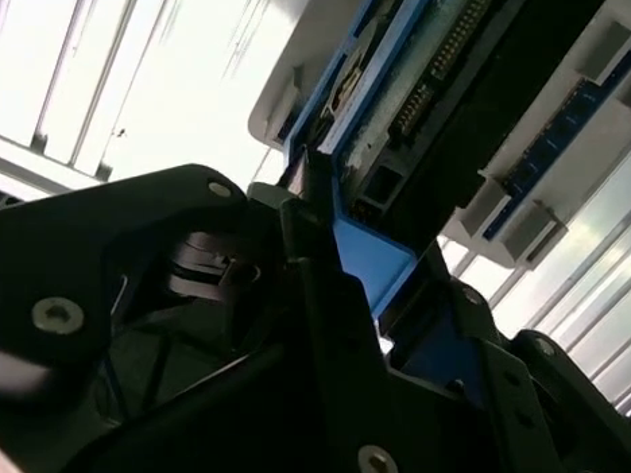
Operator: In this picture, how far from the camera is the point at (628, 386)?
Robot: 434 mm
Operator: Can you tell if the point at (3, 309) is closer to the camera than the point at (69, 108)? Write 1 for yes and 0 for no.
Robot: 1
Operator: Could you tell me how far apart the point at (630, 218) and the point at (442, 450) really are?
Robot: 341 mm
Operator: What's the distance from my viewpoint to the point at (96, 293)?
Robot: 76 mm
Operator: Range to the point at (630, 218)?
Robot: 357 mm
